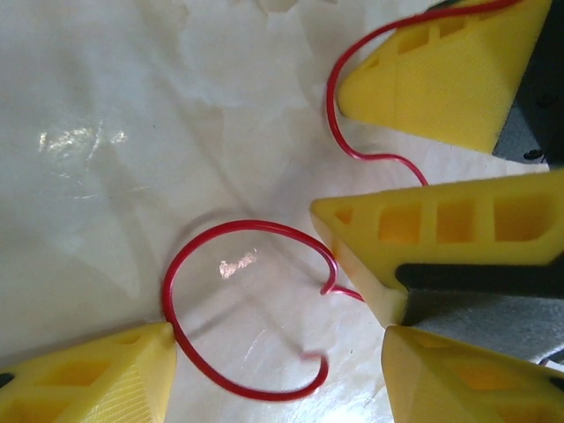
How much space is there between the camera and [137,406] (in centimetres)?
7.1

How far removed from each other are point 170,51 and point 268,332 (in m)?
0.092

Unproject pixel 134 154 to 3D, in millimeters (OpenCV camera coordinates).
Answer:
(-34, -14, 82)

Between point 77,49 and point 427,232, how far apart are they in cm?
8.3

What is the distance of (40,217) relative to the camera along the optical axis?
7.1 cm

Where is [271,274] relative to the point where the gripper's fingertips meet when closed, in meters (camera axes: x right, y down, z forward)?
(-0.002, -0.014, 0.024)

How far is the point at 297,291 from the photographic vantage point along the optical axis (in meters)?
0.128

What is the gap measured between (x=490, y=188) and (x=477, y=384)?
4.2 centimetres

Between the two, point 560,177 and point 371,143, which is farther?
point 371,143

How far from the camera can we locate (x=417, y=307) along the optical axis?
7.4cm

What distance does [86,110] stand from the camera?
0.074m

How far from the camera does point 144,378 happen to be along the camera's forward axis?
0.242 feet

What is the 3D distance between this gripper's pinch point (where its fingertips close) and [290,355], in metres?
0.041

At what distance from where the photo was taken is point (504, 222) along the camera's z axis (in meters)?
0.073

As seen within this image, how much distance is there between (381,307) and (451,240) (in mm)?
24

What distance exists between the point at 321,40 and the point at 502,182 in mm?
79

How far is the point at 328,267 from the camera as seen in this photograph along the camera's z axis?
0.453 ft

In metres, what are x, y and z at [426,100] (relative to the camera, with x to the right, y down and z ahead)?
(0.052, -0.039, 0.119)

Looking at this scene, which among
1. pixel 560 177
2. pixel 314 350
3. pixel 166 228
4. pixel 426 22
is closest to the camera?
pixel 560 177

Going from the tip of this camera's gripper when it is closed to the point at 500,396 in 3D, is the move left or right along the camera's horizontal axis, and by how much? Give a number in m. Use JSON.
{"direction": "right", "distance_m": 0.038}

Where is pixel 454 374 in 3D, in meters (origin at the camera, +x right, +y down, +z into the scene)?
(0.034, 0.031, 0.066)

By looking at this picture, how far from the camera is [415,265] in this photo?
7.1 centimetres

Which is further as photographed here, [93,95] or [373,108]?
[373,108]

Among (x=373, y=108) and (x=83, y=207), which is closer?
(x=83, y=207)

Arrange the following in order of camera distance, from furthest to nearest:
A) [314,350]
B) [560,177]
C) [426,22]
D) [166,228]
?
[314,350], [426,22], [166,228], [560,177]

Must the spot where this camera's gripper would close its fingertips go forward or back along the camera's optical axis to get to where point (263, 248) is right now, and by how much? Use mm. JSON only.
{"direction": "forward", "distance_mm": 20}
